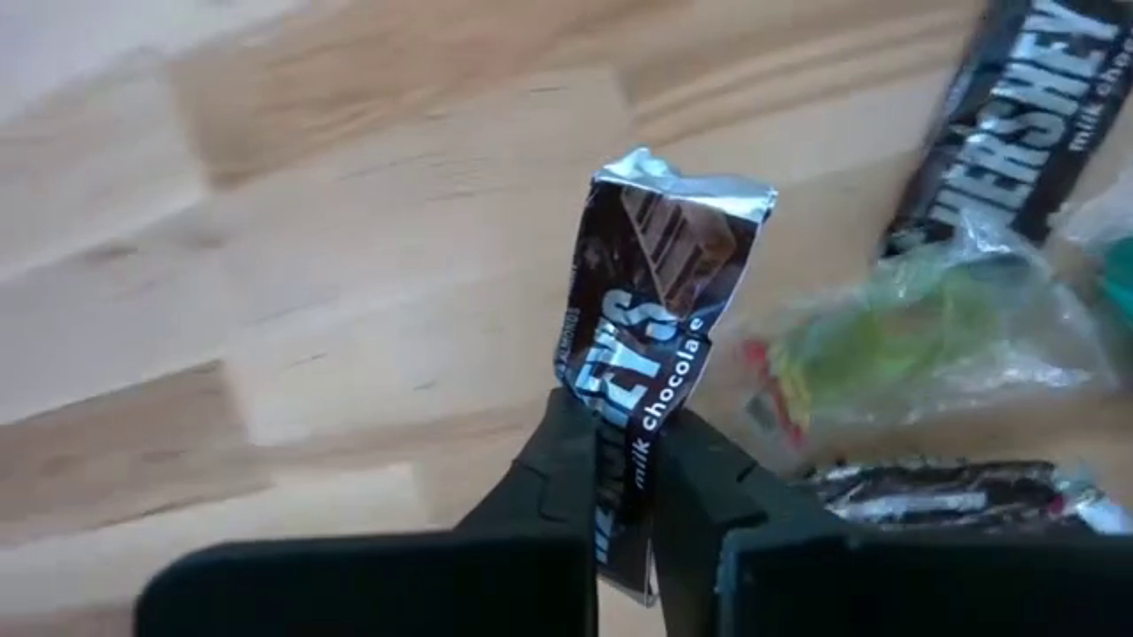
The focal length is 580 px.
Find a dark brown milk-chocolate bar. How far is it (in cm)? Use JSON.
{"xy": [1040, 85], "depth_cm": 11.3}
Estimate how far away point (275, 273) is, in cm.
16.6
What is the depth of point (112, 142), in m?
0.168
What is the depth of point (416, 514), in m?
0.173
